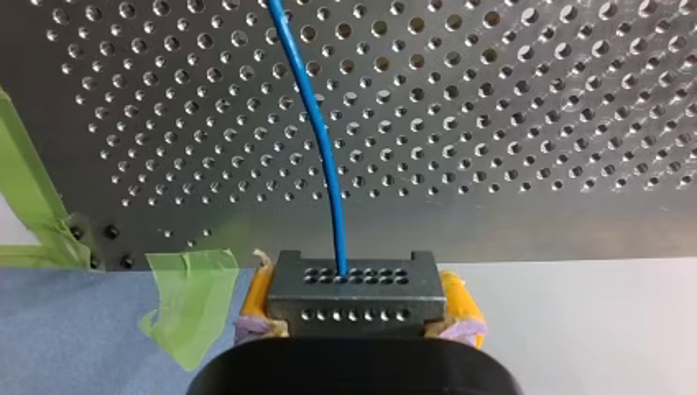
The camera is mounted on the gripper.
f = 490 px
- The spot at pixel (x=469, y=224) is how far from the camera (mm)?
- The camera sees the spot at pixel (x=469, y=224) at a depth of 354 millimeters.
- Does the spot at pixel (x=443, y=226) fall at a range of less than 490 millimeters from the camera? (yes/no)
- yes
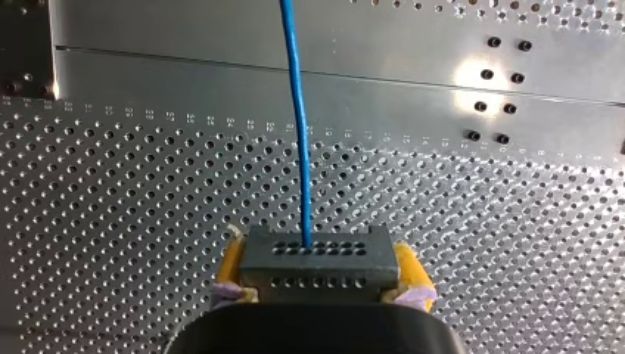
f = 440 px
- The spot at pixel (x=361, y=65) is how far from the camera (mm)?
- The camera sees the spot at pixel (x=361, y=65) at a depth of 430 millimeters.
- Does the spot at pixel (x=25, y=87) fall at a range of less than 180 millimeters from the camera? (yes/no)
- no
